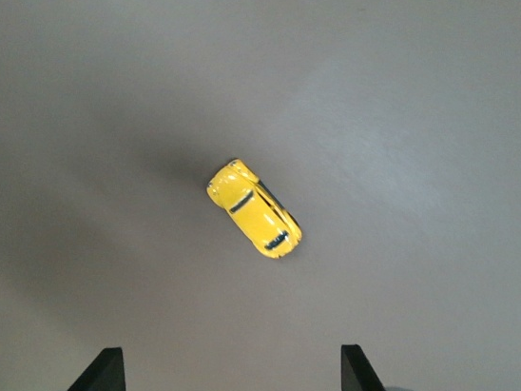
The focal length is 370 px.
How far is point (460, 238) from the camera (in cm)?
36.1
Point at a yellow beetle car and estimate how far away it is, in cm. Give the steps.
Position in the image: (235, 188)
Edge pixels: (219, 171), (291, 250)
Span in pixels = √((291 - 219)² + (250 - 171)²) = 107 px
True span ≈ 9.9 cm
Distance = focal length × true span / span in pixels = 370 × 9.9 / 107 = 34.2 cm
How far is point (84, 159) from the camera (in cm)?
38.3
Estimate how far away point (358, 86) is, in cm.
34.4
